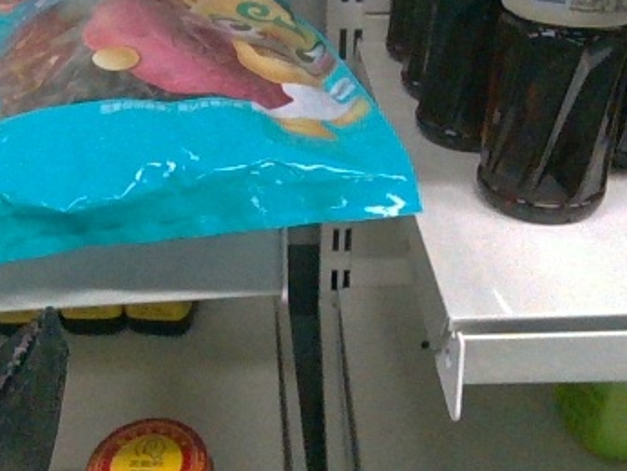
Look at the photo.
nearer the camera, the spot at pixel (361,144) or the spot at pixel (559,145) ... the spot at pixel (361,144)
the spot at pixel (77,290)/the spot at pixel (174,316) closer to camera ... the spot at pixel (77,290)
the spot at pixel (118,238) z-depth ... 24.4 cm
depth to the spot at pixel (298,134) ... 26.1 cm
